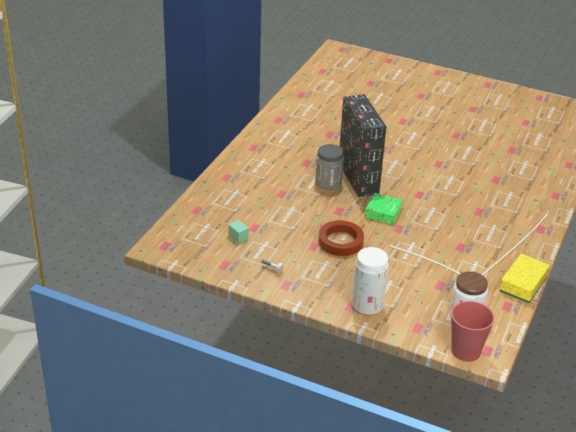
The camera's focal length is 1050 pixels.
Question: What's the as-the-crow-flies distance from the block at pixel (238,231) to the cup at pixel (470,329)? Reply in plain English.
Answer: The distance is about 0.64 m.

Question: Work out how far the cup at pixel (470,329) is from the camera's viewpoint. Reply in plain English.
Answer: Estimated at 2.17 m.

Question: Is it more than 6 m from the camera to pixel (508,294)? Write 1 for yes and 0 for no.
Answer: 0

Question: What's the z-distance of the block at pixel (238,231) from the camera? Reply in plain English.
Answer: It's roughly 2.52 m from the lens.

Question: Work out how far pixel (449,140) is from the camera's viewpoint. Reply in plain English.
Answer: Pixel (449,140) sits about 2.93 m away.

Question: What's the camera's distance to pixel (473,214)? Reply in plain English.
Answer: 2.66 m, roughly.

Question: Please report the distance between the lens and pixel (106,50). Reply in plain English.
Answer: Somewhere near 4.90 m.

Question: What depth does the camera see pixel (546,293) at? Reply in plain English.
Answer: It's about 3.62 m away.

